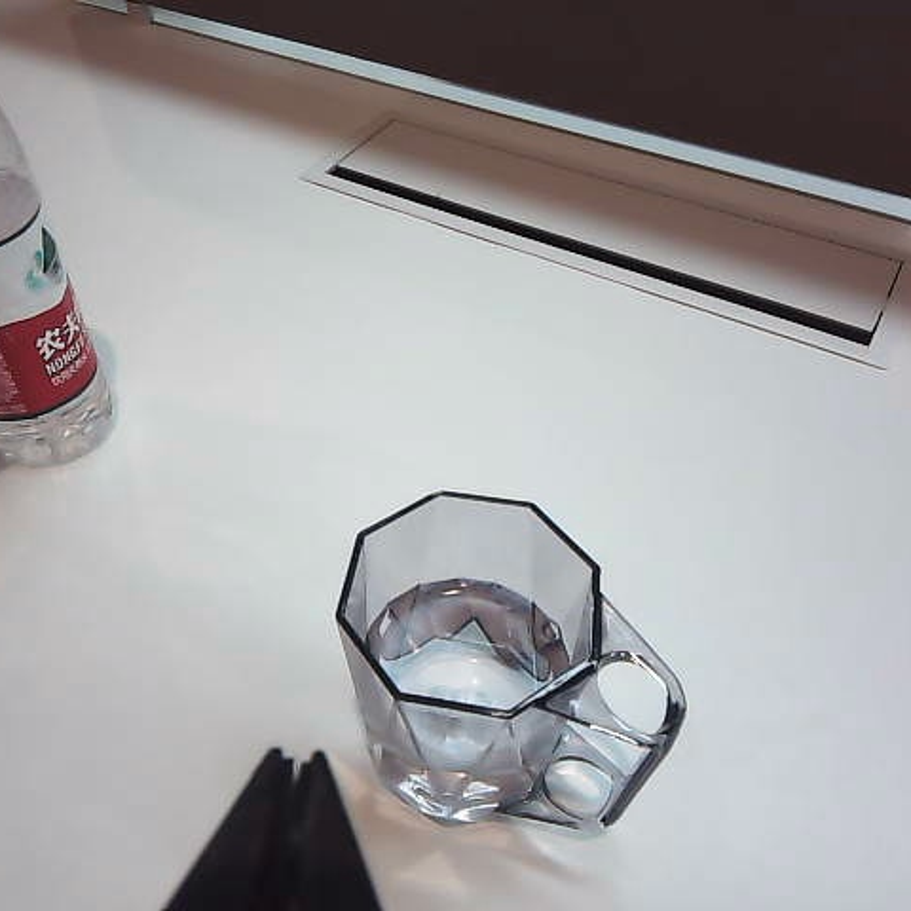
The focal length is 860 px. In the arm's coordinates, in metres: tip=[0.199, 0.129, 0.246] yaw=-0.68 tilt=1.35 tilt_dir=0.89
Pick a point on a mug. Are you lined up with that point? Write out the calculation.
Mug: pixel (473, 638)
Spot straight below the gripper: below the picture
Error right in the picture ≈ 0.044 m
Error up in the picture ≈ 0.149 m
Picture right, in the arm's axes = (cos(yaw), sin(yaw)) = (cos(-0.68), sin(-0.68)) = (0.778, -0.629)
Picture up, in the arm's axes = (-sin(yaw), cos(yaw)) = (0.629, 0.778)
Move = error right × picture right + error up × picture up = 0.044 × (0.778, -0.629) + 0.149 × (0.629, 0.778) = (0.128, 0.088) m
New position = tip + move = (0.199, 0.129) + (0.128, 0.088) = (0.327, 0.217) m
Distance to move = √(0.128² + 0.088²) = 0.155 m
Lined up (within 0.02 m)? 0.155 ≥ 0.02, so no
